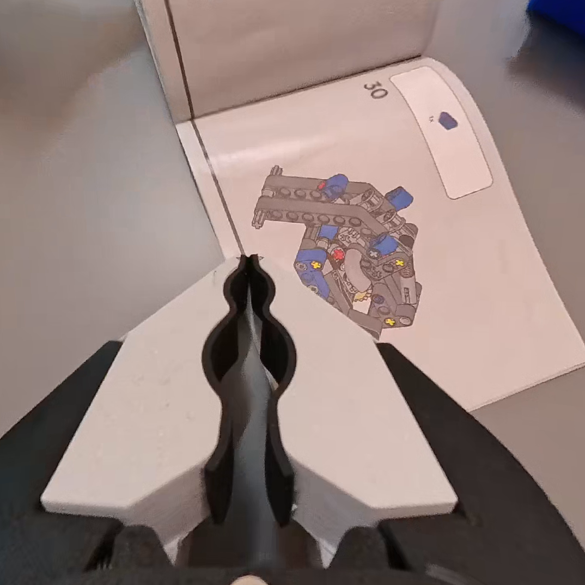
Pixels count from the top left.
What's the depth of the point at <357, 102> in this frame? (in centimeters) Somewhere near 17.4 cm.
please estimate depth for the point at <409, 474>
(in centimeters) It's about 7.0 cm away.
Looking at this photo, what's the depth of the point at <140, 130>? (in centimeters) The camera is 16.3 cm from the point at <140, 130>.
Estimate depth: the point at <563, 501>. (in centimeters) I'd estimate 14.9 cm.
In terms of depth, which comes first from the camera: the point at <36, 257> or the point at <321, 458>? Pretty sure it's the point at <321, 458>.
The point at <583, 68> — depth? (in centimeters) The point at <583, 68> sits about 19.4 cm away.
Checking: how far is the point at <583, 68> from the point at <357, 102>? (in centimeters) Close to 9.7 cm.
